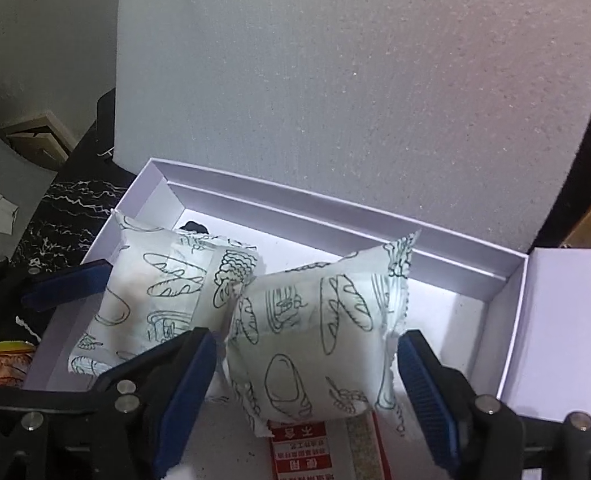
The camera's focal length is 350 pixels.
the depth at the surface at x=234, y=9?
About 15.3 centimeters
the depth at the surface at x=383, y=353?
About 10.9 centimeters
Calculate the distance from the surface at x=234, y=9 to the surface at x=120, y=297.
About 15.4 centimeters
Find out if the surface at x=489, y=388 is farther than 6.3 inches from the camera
No
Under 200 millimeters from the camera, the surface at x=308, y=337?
Yes
